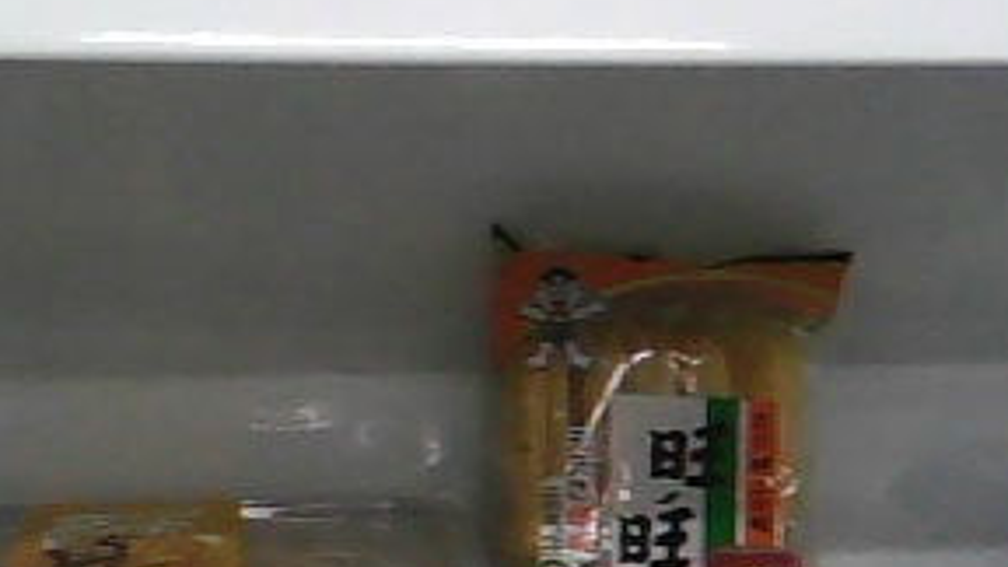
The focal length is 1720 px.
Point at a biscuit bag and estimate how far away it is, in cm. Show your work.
Pixel: (652, 376)
Opposite edges: (500, 521), (798, 532)
Size in the image = sqrt((798 - 500)**2 + (532 - 521)**2) = 298 px
Actual size ~ 10.5 cm
Distance = focal length * actual size / size in the image = 1720 * 10.5 / 298 = 60.6 cm
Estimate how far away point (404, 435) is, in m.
0.649
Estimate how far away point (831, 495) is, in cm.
68.3
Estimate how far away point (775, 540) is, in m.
0.603
